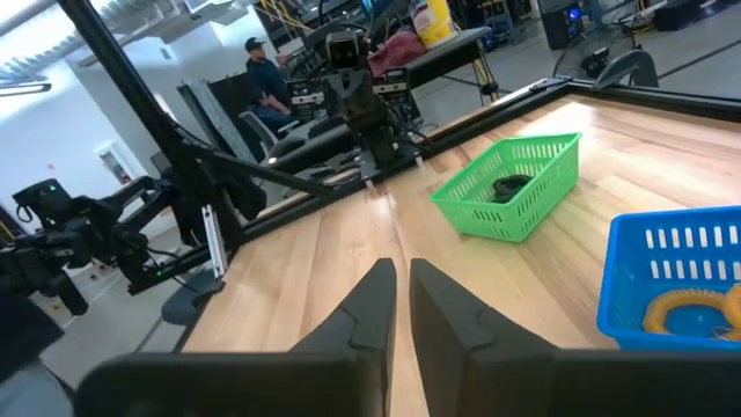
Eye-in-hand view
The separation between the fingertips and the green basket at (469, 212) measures 12.1in.
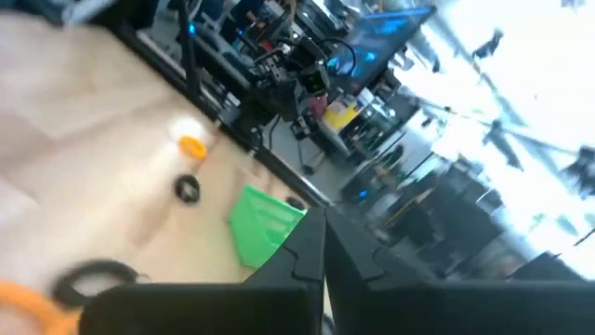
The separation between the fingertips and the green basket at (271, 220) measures 16.6in.
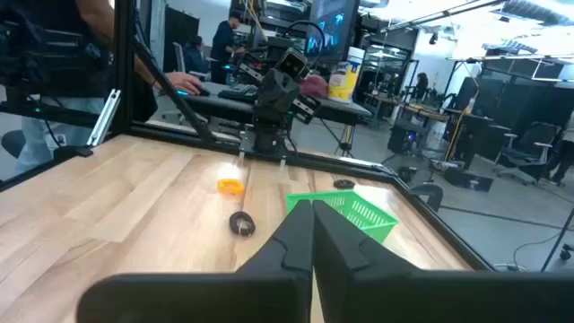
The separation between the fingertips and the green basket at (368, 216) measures 16.4in.
